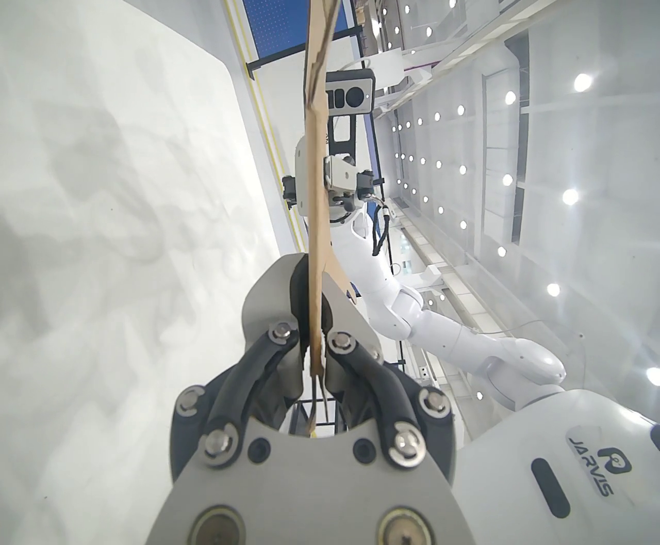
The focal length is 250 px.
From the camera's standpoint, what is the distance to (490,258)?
4.63 metres

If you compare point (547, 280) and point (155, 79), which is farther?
point (547, 280)

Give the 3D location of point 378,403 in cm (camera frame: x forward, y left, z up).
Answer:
(6.8, -1.8, -3.5)

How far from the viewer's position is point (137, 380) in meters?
0.21

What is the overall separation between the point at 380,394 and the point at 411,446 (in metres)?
0.02

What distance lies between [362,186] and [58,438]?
0.29 meters

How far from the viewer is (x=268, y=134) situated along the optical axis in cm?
273.4

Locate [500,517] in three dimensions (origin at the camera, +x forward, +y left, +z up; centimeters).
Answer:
(27.8, -23.4, -30.3)

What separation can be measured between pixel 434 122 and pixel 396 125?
974mm

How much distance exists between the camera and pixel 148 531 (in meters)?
0.19

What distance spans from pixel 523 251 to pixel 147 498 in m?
5.13

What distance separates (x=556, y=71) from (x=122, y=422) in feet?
15.96

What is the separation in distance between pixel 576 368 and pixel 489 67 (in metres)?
4.81

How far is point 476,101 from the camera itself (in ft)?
13.55

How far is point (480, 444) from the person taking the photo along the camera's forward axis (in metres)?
0.37

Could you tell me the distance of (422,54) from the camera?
403.1cm

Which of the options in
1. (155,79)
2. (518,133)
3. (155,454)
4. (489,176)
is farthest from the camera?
(489,176)

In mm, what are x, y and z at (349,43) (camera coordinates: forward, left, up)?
(2262, -329, 2249)

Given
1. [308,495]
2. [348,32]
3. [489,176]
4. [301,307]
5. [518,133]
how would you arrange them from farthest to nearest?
[489,176] > [518,133] > [348,32] > [301,307] > [308,495]

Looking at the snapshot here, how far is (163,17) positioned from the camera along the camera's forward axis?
1216 mm

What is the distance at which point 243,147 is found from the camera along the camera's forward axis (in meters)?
0.52

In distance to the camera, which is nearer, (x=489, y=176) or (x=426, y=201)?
(x=489, y=176)
